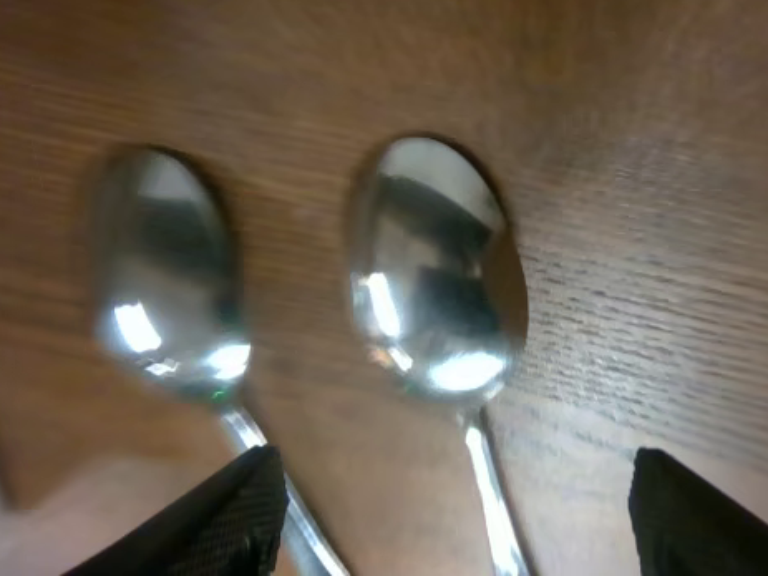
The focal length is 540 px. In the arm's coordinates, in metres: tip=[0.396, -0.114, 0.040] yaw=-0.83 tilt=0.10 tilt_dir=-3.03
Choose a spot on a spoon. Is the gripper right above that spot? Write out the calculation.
Spoon: at (435, 269)
Going straight down, the gripper lands at: (462, 323)
Offset right in the picture: about -0.007 m
Offset up in the picture: about 0.015 m
Picture right, in the arm's axes = (cos(yaw), sin(yaw)) = (cos(-0.83), sin(-0.83)) = (0.675, -0.738)
Picture up, in the arm's axes = (-sin(yaw), cos(yaw)) = (0.738, 0.675)
Move = offset right * picture right + offset up * picture up = -0.007 * (0.675, -0.738) + 0.015 * (0.738, 0.675) = (0.006, 0.015) m
Goal = tip + move = (0.396, -0.114) + (0.006, 0.015) = (0.402, -0.099) m
Distance to move = sqrt(0.006^2 + 0.015^2) = 0.016 m
Lined up (within 0.02 m)? 0.016 < 0.02, so yes
